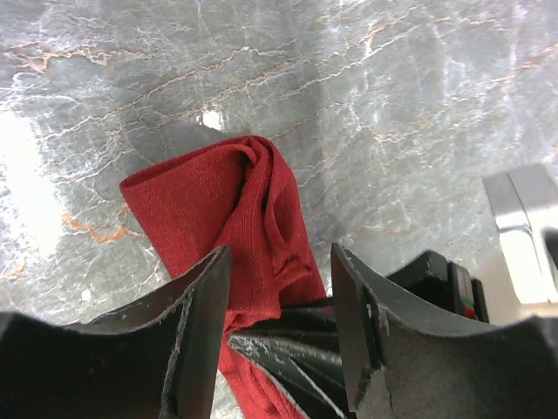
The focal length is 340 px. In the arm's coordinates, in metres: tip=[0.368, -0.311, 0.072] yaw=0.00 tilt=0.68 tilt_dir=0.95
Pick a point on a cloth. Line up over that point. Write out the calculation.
Cloth: pixel (229, 192)
Going straight down, the gripper lands at: (265, 239)
Gap right in the picture ≈ -0.011 m
Gap up in the picture ≈ 0.020 m
Picture right, in the arm's axes = (cos(yaw), sin(yaw)) = (cos(0.00), sin(0.00)) = (1.000, 0.000)
Picture up, in the arm's axes = (-sin(yaw), cos(yaw)) = (0.000, 1.000)
Move = gap right × picture right + gap up × picture up = -0.011 × (1.000, 0.000) + 0.020 × (0.000, 1.000) = (-0.011, 0.020) m
Target = tip + move = (0.368, -0.311) + (-0.011, 0.020) = (0.357, -0.291) m
Distance to move = √((-0.011)² + 0.020²) = 0.023 m
Lined up to begin with (within 0.02 m)? 0.023 ≥ 0.02, so no
